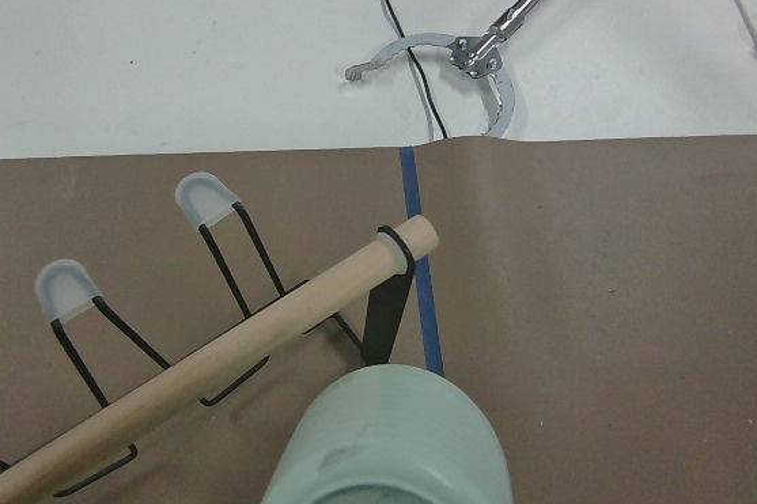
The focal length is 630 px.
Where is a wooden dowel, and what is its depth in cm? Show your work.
Pixel: (203, 376)
Opposite edges: (145, 383), (167, 419)
Apparent size = sqrt((167 - 145)^2 + (419 - 383)^2) = 42 px
Actual size ≈ 1.3 cm
Depth = focal length * actual size / apparent size = 630 * 1.3 / 42 = 19.5 cm
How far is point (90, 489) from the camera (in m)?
0.345
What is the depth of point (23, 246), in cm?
41.4
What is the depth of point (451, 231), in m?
0.426
